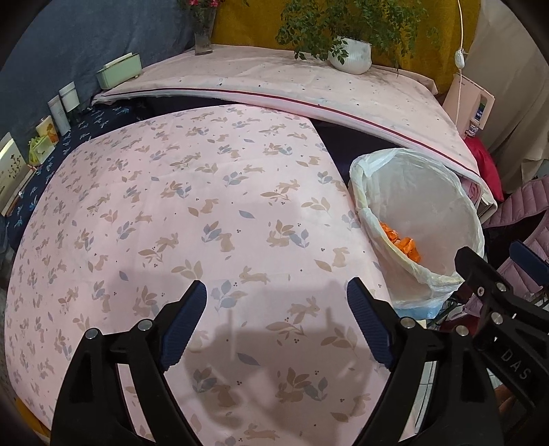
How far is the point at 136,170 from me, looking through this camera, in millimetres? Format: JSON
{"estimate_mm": 292}
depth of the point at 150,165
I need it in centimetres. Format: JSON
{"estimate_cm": 29.8}
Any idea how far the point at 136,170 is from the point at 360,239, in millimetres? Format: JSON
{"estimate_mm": 353}
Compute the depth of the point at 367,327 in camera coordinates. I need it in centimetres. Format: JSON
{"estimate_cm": 8.3}
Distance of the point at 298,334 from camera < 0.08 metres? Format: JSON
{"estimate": false}
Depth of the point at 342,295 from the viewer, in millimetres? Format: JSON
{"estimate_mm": 191}
